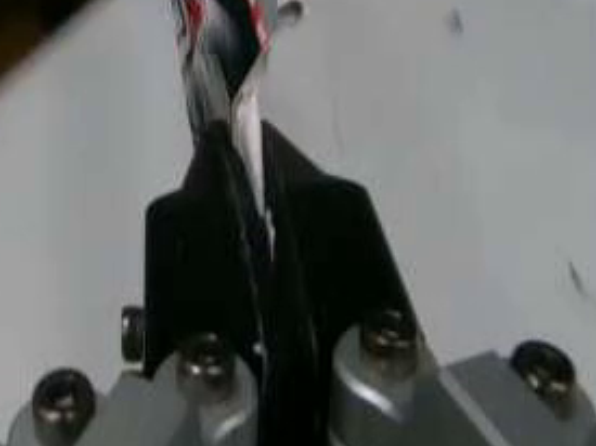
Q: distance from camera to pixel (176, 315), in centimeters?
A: 9.5 centimeters
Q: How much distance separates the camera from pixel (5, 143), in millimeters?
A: 249 millimeters
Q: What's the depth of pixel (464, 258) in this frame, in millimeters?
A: 216 millimeters
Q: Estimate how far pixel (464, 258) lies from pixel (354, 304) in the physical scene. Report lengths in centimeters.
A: 12.6 centimeters
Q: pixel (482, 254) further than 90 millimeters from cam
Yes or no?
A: yes
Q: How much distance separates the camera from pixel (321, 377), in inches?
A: 3.6 inches
